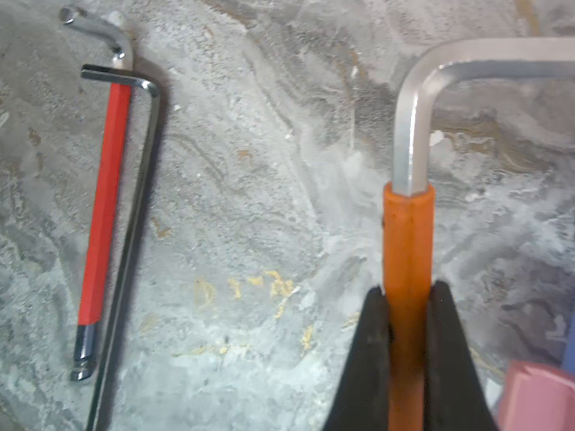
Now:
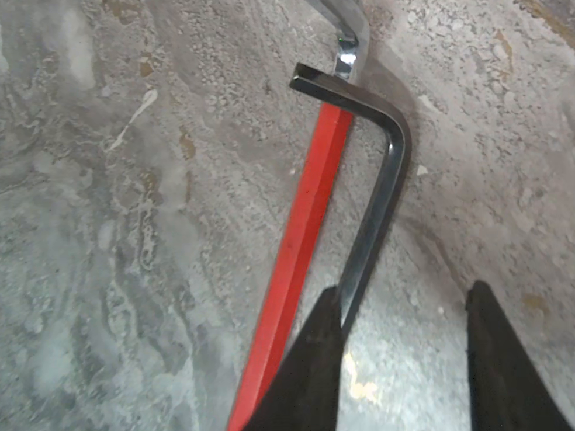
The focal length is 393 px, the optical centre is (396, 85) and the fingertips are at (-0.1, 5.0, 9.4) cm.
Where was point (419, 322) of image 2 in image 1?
[188, 185]
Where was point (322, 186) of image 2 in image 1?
[117, 128]
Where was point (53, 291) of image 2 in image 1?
out of view
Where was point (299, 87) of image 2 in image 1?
[87, 77]
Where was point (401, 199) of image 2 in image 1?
[167, 124]
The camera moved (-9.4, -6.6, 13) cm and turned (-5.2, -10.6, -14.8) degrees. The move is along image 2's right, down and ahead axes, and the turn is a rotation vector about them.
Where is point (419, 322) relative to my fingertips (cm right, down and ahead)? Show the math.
Match in image 1: (188, 185)
Lens distortion: small
Corrected for the turn = (188, 185) rotated by (5.2, 10.6, 14.8) degrees = (263, 100)
Shift in y = 100 - 322 = -222 px
Pixels from centre = 100 - 85 = 15 px
Depth = (focal length * move down - pixels from centre * move ahead) / shift = (393 * (-6.6) - 15 * 13) / (-222) = (-2593.8 - 195) / (-222) = -2788.8 / (-222) = 12.6 cm
Right of the camera ≈ 0.7 cm
Down from the camera ≈ 7.2 cm
Offset = (right, down, depth) - fingertips = (0.7, 7.2, 12.6) - (-0.1, 5.0, 9.4) = (0.8, 2.2, 3.2) cm
Is that point where the fingertips would close? no
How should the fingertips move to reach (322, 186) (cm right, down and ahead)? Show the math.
Match in image 1: (117, 128)
Lens distortion: small
Corrected for the turn = (117, 128) rotated by (5.2, 10.6, 14.8) degrees = (216, 33)
Shift in y = 33 - 186 = -153 px
Pixels from centre = 33 - 85 = -52 px
Depth = (focal length * move down - pixels from centre * move ahead) / shift = (393 * (-6.6) - (-52) * 13) / (-153) = (-2593.8 - (-676)) / (-153) = -1917.8 / (-153) = 12.5 cm
Right of the camera ≈ -2.3 cm
Down from the camera ≈ 3.0 cm
Offset = (right, down, depth) - fingertips = (-2.3, 3.0, 12.5) - (-0.1, 5.0, 9.4) = (-2.2, -2.0, 3.1) cm
Is that point where the fingertips would close? no
